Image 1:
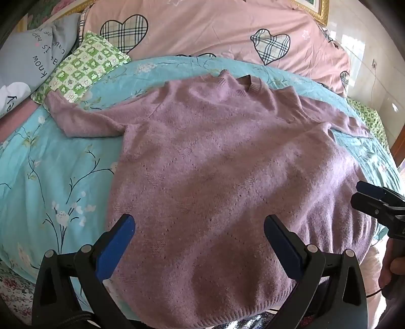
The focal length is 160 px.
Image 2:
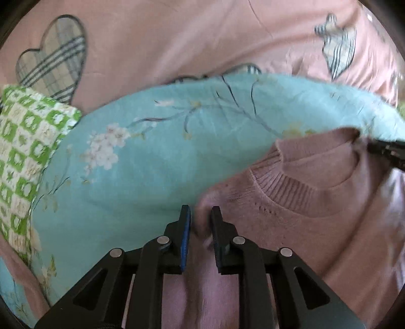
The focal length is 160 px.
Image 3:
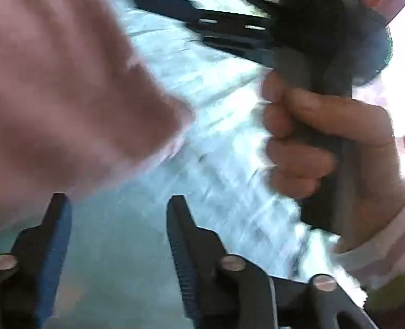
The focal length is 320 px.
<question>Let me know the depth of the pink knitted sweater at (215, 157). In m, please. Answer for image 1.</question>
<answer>About 0.224 m.</answer>
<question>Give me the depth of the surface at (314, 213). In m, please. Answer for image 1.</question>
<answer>About 0.165 m.</answer>
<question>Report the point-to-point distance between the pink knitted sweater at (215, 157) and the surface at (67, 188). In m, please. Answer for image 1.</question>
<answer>About 0.246 m.</answer>
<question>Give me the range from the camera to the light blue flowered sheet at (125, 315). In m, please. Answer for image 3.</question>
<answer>About 0.153 m.</answer>
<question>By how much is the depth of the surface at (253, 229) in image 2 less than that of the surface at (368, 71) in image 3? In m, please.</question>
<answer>0.040 m.</answer>
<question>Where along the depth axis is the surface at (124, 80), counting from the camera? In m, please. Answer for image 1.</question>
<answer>About 0.410 m.</answer>
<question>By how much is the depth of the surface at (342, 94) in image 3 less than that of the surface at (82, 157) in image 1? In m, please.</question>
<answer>0.069 m.</answer>
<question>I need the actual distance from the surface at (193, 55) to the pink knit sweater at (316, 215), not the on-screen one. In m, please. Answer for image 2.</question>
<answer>About 0.258 m.</answer>
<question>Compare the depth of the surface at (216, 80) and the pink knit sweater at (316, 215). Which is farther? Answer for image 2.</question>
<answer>The surface at (216, 80).</answer>
